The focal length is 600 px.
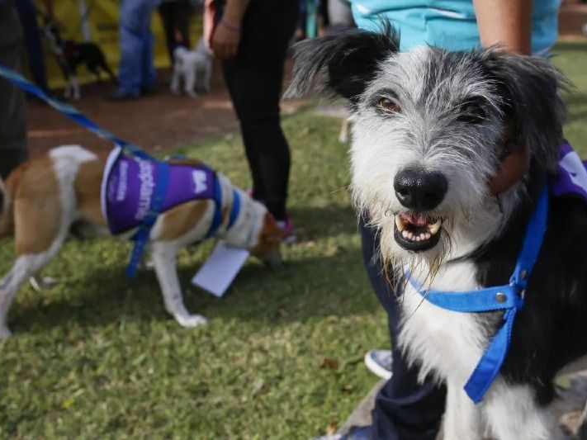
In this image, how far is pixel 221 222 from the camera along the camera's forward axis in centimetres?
391

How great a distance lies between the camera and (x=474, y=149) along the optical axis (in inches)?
58.4

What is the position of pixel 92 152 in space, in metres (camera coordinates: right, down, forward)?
(-1.26, -0.43, 3.76)

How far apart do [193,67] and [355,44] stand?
8.71m

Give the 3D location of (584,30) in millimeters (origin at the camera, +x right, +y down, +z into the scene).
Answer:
(9484, -6169, 19441)

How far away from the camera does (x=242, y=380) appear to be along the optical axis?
311 centimetres

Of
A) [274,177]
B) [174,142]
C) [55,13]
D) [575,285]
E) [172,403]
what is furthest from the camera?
[55,13]

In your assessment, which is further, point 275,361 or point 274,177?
point 274,177

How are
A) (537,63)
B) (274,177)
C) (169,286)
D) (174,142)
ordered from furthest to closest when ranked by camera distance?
(174,142) → (274,177) → (169,286) → (537,63)

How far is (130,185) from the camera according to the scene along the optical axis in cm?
359

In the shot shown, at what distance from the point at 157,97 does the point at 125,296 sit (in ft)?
21.4

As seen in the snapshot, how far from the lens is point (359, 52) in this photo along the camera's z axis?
67.6 inches

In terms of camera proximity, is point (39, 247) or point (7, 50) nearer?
point (39, 247)

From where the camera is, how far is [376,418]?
2.28 meters

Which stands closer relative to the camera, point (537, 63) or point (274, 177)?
point (537, 63)

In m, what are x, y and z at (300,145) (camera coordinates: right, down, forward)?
(0.08, -0.84, 6.76)

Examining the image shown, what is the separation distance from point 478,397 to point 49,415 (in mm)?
2098

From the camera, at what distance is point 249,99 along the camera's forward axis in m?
3.95

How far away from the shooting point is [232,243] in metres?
4.05

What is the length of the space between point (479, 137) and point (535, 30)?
0.55 m

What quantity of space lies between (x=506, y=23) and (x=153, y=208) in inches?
101

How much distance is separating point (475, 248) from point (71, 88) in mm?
9194

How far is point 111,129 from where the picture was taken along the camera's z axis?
26.2 ft
